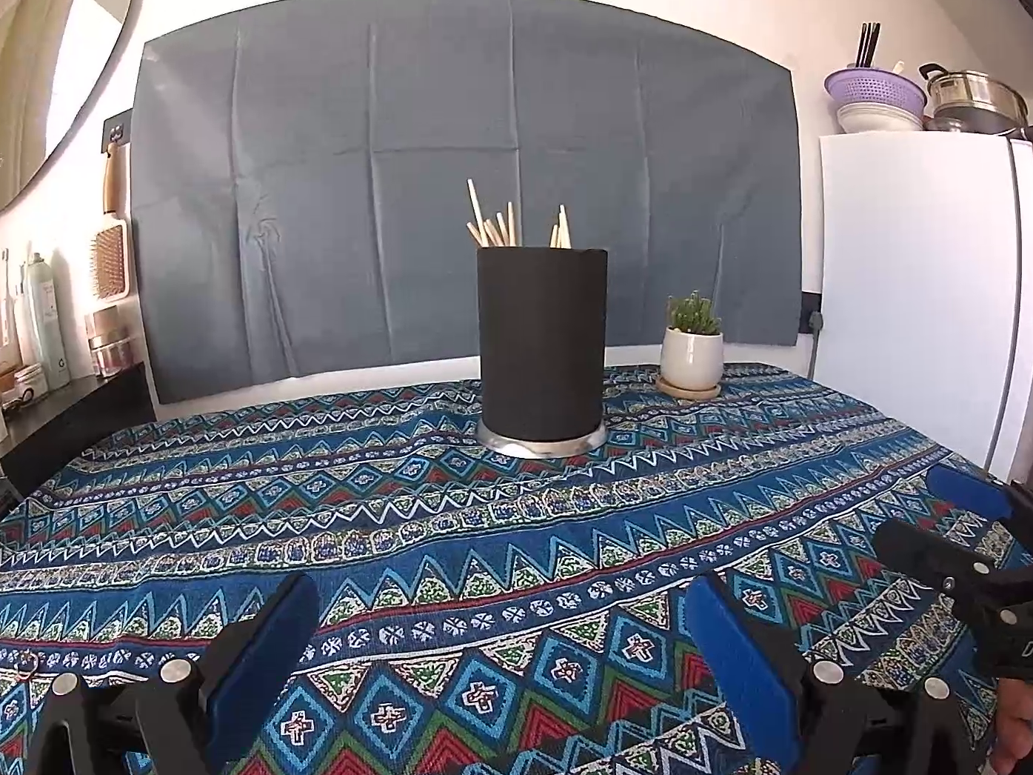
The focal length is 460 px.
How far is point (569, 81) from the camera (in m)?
0.52
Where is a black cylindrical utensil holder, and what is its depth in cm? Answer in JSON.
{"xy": [540, 300], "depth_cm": 32.0}
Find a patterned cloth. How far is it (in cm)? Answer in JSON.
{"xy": [499, 735], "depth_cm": 14.4}
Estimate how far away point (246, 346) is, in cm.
57.5
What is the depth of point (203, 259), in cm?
50.9
